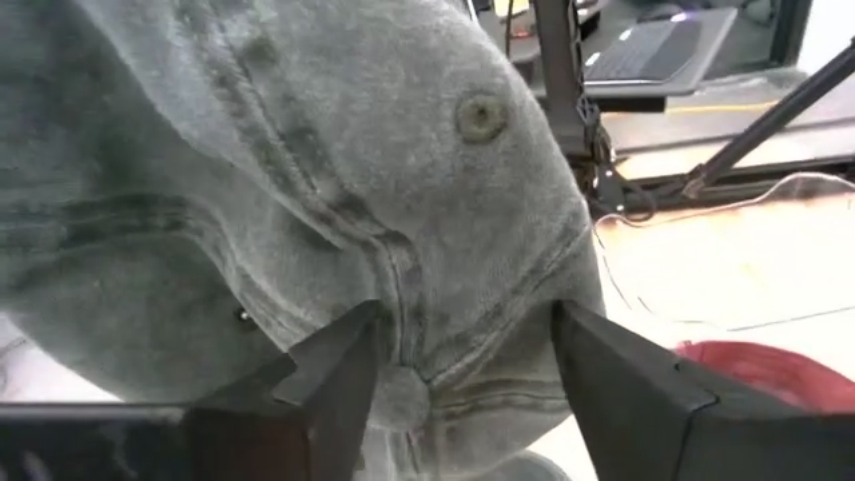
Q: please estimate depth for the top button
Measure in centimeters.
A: 9.2 cm
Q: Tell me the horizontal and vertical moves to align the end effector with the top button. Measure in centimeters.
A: 0.1 cm to the right, then 5.0 cm up
